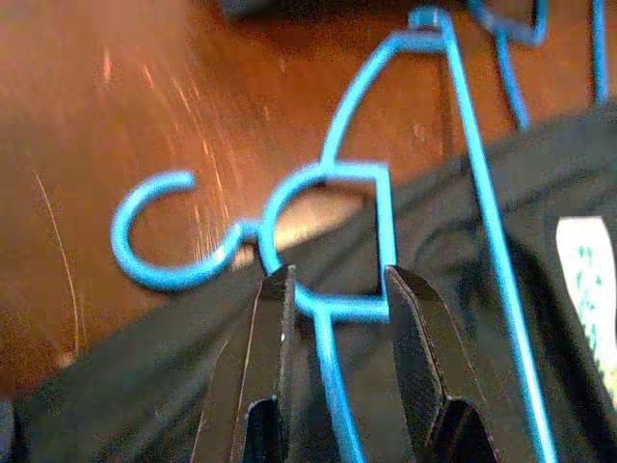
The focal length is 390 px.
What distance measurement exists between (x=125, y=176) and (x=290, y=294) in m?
0.122

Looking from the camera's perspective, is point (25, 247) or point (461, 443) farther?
point (25, 247)

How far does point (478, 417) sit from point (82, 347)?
13.6cm

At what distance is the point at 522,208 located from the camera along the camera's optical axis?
0.546 ft

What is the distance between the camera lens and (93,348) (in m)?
0.134

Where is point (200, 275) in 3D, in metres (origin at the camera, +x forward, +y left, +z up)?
(0.148, 0.041, -0.019)

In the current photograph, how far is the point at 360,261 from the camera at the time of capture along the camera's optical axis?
0.152m

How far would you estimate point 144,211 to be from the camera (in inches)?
6.57

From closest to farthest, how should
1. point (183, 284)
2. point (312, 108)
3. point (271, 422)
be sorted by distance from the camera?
point (271, 422) < point (183, 284) < point (312, 108)

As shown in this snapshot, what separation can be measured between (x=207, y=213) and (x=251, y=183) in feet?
0.078

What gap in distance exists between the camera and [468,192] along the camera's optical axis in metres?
0.167

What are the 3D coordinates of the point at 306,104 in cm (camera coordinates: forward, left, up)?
(19.7, 0.1, 6.1)

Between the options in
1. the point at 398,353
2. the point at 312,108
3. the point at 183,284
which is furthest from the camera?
the point at 312,108

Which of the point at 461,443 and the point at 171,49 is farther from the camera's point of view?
the point at 171,49

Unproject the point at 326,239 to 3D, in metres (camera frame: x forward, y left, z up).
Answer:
(0.154, -0.007, -0.005)

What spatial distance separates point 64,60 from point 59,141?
2.02 inches

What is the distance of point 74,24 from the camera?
0.210 meters

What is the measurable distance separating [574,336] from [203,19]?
23.4 cm

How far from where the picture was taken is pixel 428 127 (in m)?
0.196

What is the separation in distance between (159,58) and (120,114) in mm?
40

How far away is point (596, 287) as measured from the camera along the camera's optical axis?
147 millimetres

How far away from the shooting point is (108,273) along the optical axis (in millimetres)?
154

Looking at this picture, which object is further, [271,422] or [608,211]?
[608,211]
